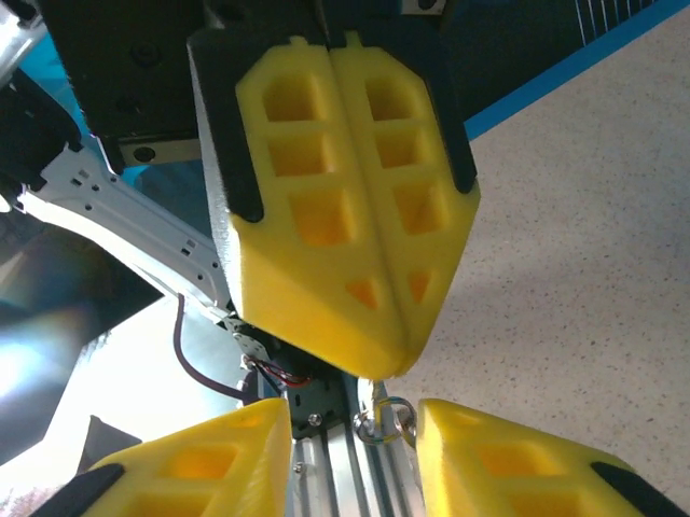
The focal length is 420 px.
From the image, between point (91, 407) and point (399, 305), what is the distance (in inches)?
33.17

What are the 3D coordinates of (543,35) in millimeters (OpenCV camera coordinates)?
(311, -360, 658)

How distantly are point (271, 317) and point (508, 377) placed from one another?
35.7 cm

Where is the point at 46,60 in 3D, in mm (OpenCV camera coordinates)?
(-401, -271, 559)

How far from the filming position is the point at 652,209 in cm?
41.7

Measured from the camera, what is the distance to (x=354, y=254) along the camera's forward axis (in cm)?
7.3

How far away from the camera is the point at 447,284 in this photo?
80 mm

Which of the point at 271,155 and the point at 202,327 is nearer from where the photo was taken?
the point at 271,155

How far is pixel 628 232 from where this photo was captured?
41.5 cm

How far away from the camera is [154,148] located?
123 millimetres

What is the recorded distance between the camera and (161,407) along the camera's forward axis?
0.631 m

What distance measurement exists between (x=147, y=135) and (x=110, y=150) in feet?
0.040

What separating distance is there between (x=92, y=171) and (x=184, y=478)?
37.5 cm

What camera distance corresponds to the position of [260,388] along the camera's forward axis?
54.7 centimetres

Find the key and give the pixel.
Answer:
[385, 418]

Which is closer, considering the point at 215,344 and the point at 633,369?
the point at 633,369

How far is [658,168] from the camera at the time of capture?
0.444m

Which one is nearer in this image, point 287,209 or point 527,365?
point 287,209
